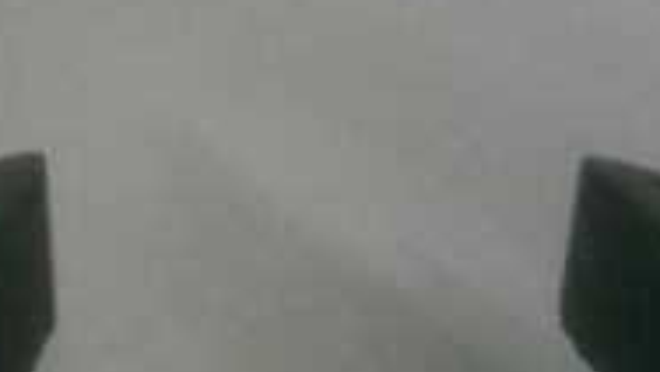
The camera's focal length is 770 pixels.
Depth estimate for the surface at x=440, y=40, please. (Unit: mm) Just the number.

155

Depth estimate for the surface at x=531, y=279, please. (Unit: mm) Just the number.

134

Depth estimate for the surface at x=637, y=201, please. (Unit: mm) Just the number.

86

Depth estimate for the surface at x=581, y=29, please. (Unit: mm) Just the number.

155

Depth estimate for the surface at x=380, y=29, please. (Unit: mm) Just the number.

156

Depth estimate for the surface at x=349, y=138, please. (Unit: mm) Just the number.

146

